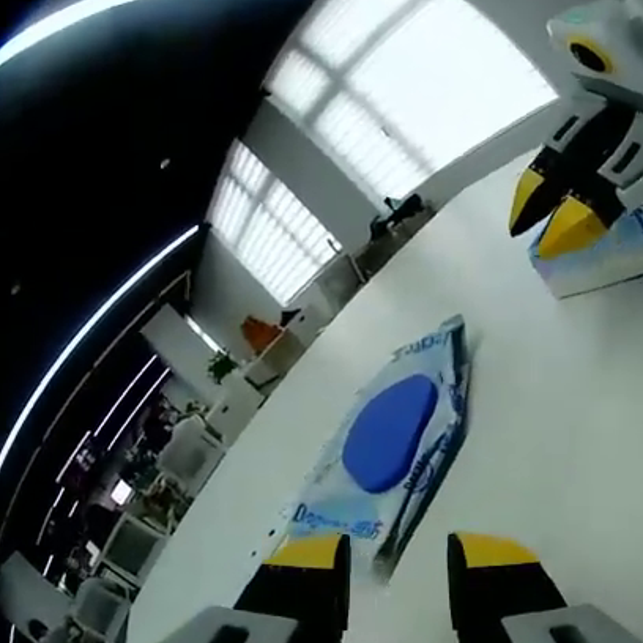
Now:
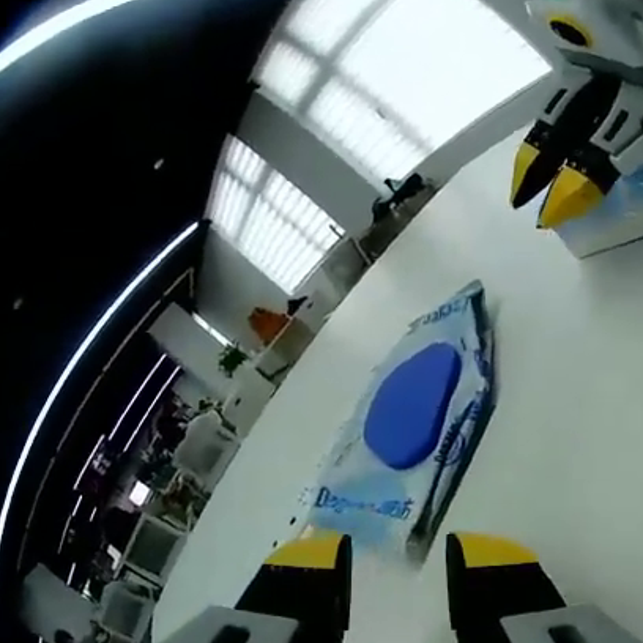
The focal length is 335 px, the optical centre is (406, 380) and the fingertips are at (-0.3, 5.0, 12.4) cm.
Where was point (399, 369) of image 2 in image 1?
[379, 397]
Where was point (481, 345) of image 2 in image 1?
[457, 380]
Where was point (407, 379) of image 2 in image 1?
[385, 407]
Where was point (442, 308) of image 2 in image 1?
[424, 339]
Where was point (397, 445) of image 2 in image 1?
[373, 469]
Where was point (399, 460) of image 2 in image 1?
[373, 484]
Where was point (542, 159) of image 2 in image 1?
[546, 188]
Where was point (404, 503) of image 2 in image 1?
[374, 524]
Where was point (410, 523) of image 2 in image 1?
[378, 544]
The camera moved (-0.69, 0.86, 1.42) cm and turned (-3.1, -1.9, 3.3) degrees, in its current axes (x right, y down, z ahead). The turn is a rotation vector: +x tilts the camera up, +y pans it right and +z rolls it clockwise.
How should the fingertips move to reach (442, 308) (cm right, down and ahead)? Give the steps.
Same point in image 1: (424, 339)
Lens distortion: too large to triangulate
Estimated depth ≈ 30.9 cm
Right of the camera ≈ 3.4 cm
Down from the camera ≈ -6.8 cm
Offset = (right, down, depth) - fingertips = (3.4, -6.8, 30.9) - (-0.3, 5.0, 12.4) = (3.7, -11.8, 18.5) cm
Between the fingers? no
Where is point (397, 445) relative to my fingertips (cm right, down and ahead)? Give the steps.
Same point in image 1: (373, 469)
Lens distortion: small
Without the rotation = (373, 469) rotated by (3.1, 1.9, -3.3) degrees = (389, 451)
Parallax in x = 389 - 397 = -8 px, too small to triangulate
Estimated depth ≈ 23.0 cm
Right of the camera = (x - centre x) × depth / focal length = (397 - 406) × 23.0 / 335 = -0.6 cm
Down from the camera = (y - centre y) × depth / focal length = (445 - 380) × 23.0 / 335 = 4.5 cm
Offset = (right, down, depth) - fingertips = (-0.6, 4.5, 23.0) - (-0.3, 5.0, 12.4) = (-0.3, -0.5, 10.6) cm
Between the fingers? no
